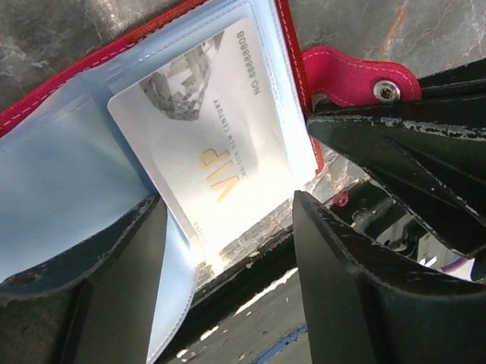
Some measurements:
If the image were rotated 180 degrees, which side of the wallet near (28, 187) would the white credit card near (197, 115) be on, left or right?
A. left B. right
A
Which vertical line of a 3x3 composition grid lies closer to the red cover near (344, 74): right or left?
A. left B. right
B
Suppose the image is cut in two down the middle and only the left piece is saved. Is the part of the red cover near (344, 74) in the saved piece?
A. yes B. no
B
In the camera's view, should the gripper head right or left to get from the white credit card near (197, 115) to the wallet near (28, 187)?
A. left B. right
A
